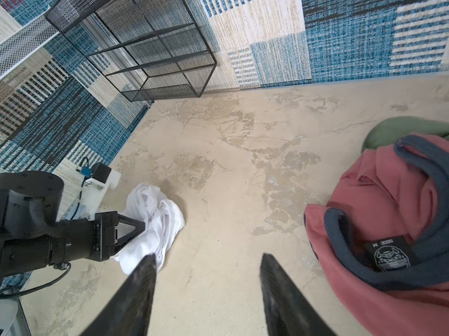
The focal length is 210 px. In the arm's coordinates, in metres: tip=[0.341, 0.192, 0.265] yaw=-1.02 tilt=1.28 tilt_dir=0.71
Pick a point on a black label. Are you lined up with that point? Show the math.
Black label: at (391, 255)
Spot straight below the gripper: (300, 326)
Gap right in the image ≈ 0.110 m
Gap up in the image ≈ 0.039 m
Image right, in the arm's axes = (cos(yaw), sin(yaw)) = (cos(-1.02), sin(-1.02)) = (0.523, -0.852)
Image up, in the arm's axes = (-sin(yaw), cos(yaw)) = (0.852, 0.523)
Move = gap right · image right + gap up · image up = 0.110 · (0.523, -0.852) + 0.039 · (0.852, 0.523) = (0.091, -0.073) m
New position = tip + move = (0.341, 0.192) + (0.091, -0.073) = (0.432, 0.119) m
Distance to move = √(0.091² + (-0.073)²) = 0.117 m
Lined up (within 0.02 m)? 0.117 ≥ 0.02, so no
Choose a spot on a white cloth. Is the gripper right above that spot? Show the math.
White cloth: at (151, 208)
Spot straight below the gripper: (300, 326)
Gap right in the image ≈ -0.226 m
Gap up in the image ≈ 0.186 m
Image right, in the arm's axes = (cos(yaw), sin(yaw)) = (cos(-1.02), sin(-1.02)) = (0.523, -0.852)
Image up, in the arm's axes = (-sin(yaw), cos(yaw)) = (0.852, 0.523)
Move = gap right · image right + gap up · image up = -0.226 · (0.523, -0.852) + 0.186 · (0.852, 0.523) = (0.040, 0.290) m
New position = tip + move = (0.341, 0.192) + (0.040, 0.290) = (0.381, 0.482) m
Distance to move = √(0.040² + 0.290²) = 0.293 m
Lined up (within 0.02 m)? 0.293 ≥ 0.02, so no
